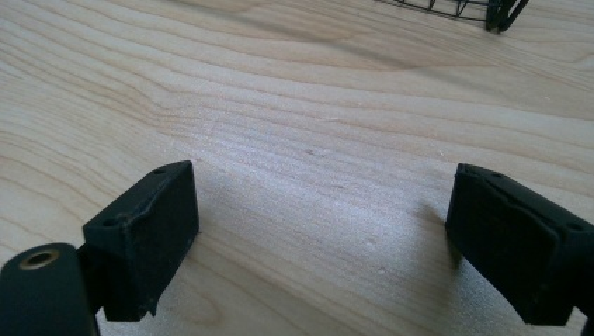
The distance between the camera and pixel (x=478, y=182) comes out to 7.6 centimetres.
The distance between the camera and pixel (x=31, y=201) comes out to 10.4 centimetres.
The distance between the camera and pixel (x=205, y=229) comes out to 10.0 centimetres.
The distance between the camera and pixel (x=282, y=180) comes out to 10.8 centimetres.
The distance between the camera and pixel (x=100, y=35) comes out to 14.0 centimetres.
The distance between the camera and pixel (x=516, y=101) comes out to 12.4 centimetres.
